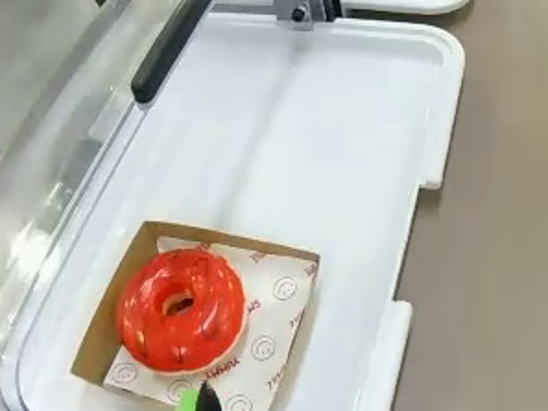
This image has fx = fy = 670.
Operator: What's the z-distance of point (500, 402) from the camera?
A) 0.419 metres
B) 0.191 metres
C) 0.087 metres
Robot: A
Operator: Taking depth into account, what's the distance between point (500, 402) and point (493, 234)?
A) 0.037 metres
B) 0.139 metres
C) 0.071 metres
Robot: B
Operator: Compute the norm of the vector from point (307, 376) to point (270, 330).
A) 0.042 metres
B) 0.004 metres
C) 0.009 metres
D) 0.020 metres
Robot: A
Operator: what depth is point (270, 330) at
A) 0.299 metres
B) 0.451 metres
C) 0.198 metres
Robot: B
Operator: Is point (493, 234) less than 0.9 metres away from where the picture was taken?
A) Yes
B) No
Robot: A
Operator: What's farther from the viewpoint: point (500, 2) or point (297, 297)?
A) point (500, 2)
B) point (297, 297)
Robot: A
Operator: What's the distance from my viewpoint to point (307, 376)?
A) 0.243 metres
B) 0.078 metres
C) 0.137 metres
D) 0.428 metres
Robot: D
